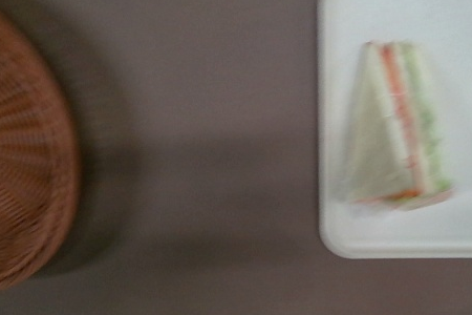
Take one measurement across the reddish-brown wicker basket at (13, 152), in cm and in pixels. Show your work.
True size: about 23.3 cm
Edge pixels: (13, 26), (13, 284)
Apparent size = 284 - 26 = 258 px
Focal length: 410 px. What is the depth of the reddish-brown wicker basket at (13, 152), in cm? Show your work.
Depth = focal length * true size / apparent size = 410 * 23.3 / 258 = 37.0 cm
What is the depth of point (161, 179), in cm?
40.7
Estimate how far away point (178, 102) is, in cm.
38.3
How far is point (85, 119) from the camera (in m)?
0.392
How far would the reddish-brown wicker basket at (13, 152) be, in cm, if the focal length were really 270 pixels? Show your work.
Depth = focal length * true size / apparent size = 270 * 23.3 / 258 = 24.4 cm
